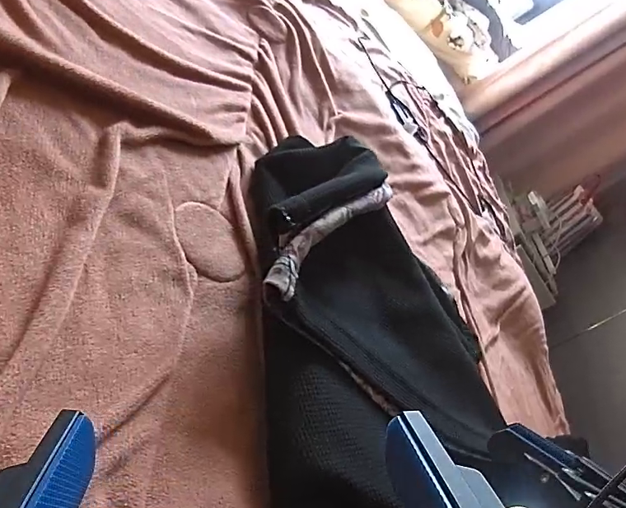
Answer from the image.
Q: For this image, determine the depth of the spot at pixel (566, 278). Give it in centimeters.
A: 191.1 centimetres.
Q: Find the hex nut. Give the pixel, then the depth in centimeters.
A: I don't see the hex nut anywhere in the frame.
